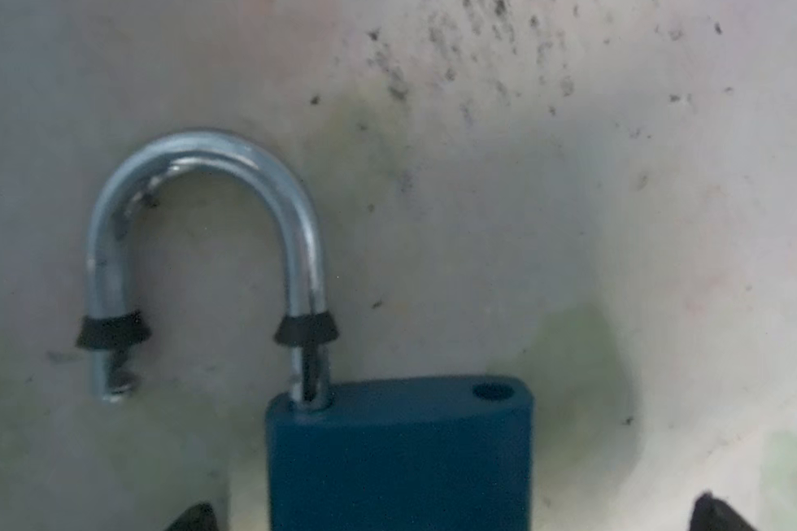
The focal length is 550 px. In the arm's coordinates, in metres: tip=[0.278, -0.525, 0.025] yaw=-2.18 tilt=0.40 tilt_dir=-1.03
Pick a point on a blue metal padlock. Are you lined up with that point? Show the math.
Blue metal padlock: pixel (399, 461)
Spot straight below the gripper: (446, 528)
Offset right in the image ≈ -0.009 m
Offset up in the image ≈ 0.012 m
Image right, in the arm's axes = (cos(yaw), sin(yaw)) = (cos(-2.18), sin(-2.18)) = (-0.572, -0.820)
Image up, in the arm's axes = (-sin(yaw), cos(yaw)) = (0.820, -0.572)
Move = offset right · image right + offset up · image up = -0.009 · (-0.572, -0.820) + 0.012 · (0.820, -0.572) = (0.015, 0.001) m
Target = tip + move = (0.278, -0.525) + (0.015, 0.001) = (0.293, -0.524) m
Distance to move = √(0.015² + 0.001²) = 0.015 m
Lined up (within 0.02 m)? 0.015 < 0.02, so yes
